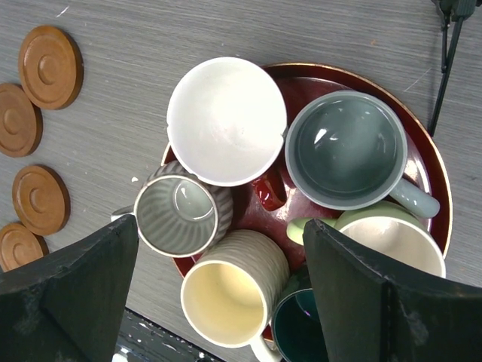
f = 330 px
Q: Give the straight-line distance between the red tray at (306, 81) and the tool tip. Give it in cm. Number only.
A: 23.0
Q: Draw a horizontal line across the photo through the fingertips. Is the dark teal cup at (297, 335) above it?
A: no
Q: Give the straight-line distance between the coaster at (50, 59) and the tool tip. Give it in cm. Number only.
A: 42.0
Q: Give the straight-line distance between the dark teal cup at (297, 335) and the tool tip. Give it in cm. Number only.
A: 23.2
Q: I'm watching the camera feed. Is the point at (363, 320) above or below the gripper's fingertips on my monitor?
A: below
